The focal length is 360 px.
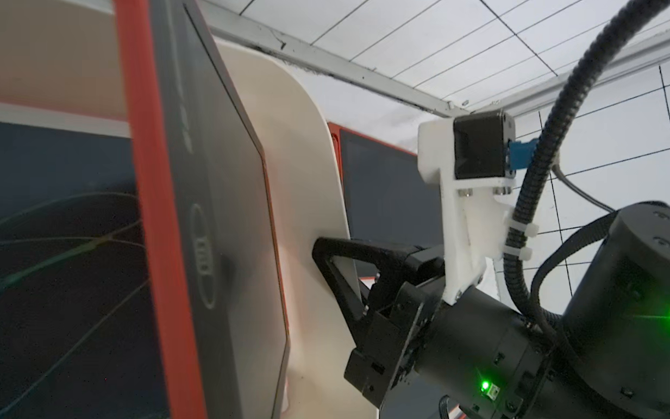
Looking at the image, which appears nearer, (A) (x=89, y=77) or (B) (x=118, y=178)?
(A) (x=89, y=77)

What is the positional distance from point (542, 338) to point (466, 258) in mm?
51

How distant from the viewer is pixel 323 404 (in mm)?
263

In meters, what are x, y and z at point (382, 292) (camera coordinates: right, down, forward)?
(0.028, 0.044, 0.202)

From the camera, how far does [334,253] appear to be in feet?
0.79

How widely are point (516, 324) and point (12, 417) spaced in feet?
0.76

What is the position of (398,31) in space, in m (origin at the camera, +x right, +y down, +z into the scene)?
(0.068, -0.171, 0.382)

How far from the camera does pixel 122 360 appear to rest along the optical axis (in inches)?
7.83

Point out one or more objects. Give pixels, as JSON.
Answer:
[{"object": "orange-framed writing tablet", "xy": [223, 219]}]

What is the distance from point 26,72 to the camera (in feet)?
0.59

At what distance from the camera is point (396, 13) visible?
357 mm

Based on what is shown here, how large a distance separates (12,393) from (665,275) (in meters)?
0.26

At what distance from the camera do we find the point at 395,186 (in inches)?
16.44

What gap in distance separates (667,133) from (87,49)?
25.04 inches

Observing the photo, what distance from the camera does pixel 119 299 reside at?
20.4 cm

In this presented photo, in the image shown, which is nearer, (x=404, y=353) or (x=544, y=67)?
(x=404, y=353)

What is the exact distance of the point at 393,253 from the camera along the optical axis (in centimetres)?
20.4
